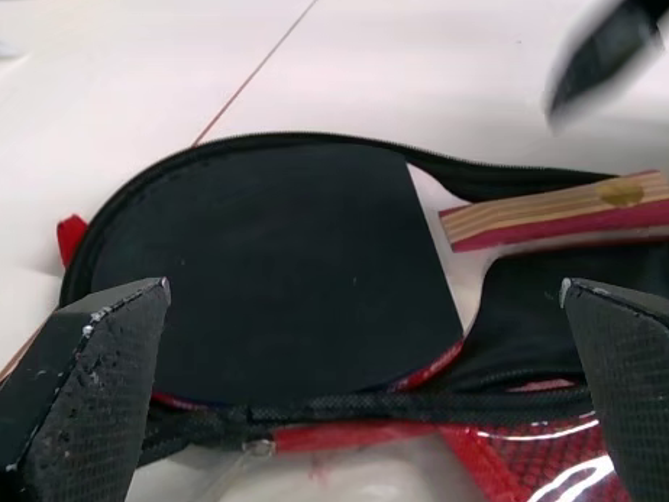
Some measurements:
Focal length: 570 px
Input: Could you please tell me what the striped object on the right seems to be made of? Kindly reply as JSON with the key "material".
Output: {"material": "wood"}
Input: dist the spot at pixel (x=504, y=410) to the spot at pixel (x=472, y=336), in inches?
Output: 1.6
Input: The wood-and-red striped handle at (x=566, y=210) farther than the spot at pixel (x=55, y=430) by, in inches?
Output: 7.2
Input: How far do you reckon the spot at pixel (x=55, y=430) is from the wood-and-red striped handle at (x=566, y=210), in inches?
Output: 8.9
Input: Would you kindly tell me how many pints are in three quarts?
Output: There are six pints in three quarts.
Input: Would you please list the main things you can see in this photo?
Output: Table tennis paddle, black-and-red case, gripper fingers, white surface
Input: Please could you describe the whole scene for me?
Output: A table tennis paddle with a dark face lies in an open black-and-red zippered case on a white surface. Two dark, textured gripper fingers reach in from the left and right edges. A blurry dark object appears in the top right corner.
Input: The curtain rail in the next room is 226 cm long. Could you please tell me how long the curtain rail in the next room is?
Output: 226 cm
